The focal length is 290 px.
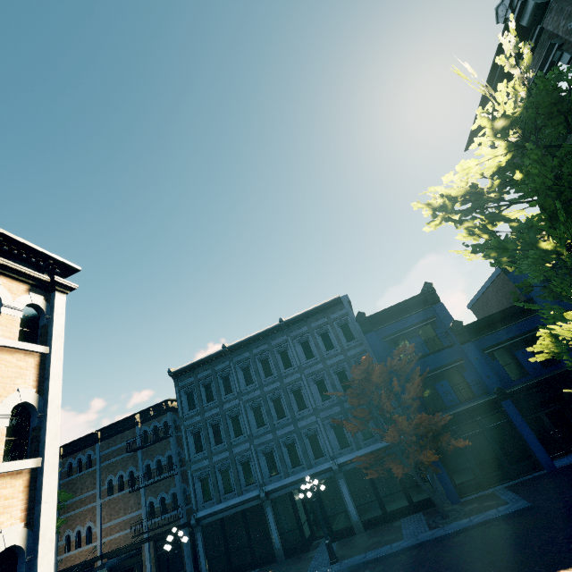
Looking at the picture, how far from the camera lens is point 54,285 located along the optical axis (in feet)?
26.1

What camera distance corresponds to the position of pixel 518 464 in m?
15.1

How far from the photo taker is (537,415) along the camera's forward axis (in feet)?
53.7

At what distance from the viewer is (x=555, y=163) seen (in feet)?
18.6

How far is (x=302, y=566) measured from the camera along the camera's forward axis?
15.0m

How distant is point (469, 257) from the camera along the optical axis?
8812 millimetres

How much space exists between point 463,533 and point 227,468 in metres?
14.0

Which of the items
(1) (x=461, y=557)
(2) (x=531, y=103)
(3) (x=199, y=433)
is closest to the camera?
(2) (x=531, y=103)

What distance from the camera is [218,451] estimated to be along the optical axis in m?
20.1

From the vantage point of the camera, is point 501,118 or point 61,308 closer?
point 501,118

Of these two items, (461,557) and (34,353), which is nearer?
(34,353)

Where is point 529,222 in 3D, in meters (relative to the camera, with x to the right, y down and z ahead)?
(4.76, -1.25, 5.59)

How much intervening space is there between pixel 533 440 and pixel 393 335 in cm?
862

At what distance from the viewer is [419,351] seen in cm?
1864

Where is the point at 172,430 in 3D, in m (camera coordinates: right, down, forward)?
(-8.99, 11.48, 22.75)

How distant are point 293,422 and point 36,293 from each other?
16.5 metres

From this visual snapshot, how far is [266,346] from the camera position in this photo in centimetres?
2220

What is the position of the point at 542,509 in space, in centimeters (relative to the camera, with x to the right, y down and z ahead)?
(1039, 909, 1161)

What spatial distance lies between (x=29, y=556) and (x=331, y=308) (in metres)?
18.7

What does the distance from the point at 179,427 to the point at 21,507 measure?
20297 millimetres

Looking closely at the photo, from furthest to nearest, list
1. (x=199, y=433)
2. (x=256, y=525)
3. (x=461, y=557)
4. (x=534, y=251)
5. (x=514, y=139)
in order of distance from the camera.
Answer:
(x=199, y=433) > (x=256, y=525) > (x=461, y=557) > (x=514, y=139) > (x=534, y=251)

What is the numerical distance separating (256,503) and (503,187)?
20963 mm

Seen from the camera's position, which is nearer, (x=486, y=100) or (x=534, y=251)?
(x=534, y=251)
